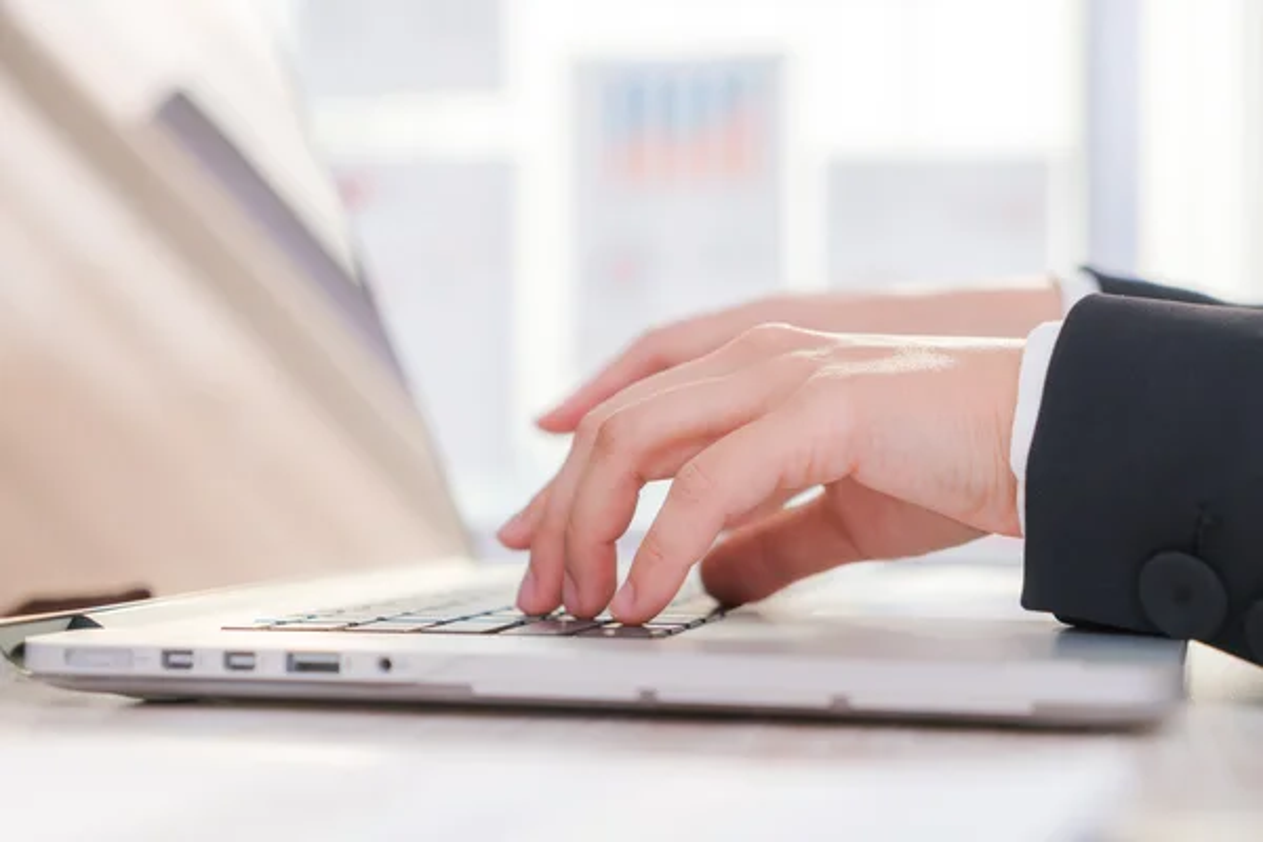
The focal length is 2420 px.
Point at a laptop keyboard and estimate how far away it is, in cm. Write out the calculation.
Pixel: (483, 617)
Endpoints: (230, 626), (723, 613)
Size in the image = sqrt((723 - 230)^2 + (626 - 613)^2) = 493 px
Real size: about 10.8 cm
Distance from the camera = focal length * real size / size in the image = 2420 * 10.8 / 493 = 53.0 cm
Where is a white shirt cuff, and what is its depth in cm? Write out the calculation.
Pixel: (1038, 377)
Endpoints: (1024, 533), (1074, 272)
Size in the image = sqrt((1074 - 1024)^2 + (533 - 272)^2) = 266 px
Real size: about 5.7 cm
Distance from the camera = focal length * real size / size in the image = 2420 * 5.7 / 266 = 51.9 cm
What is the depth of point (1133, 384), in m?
0.49
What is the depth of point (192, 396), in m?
0.68
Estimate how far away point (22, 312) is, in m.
0.60
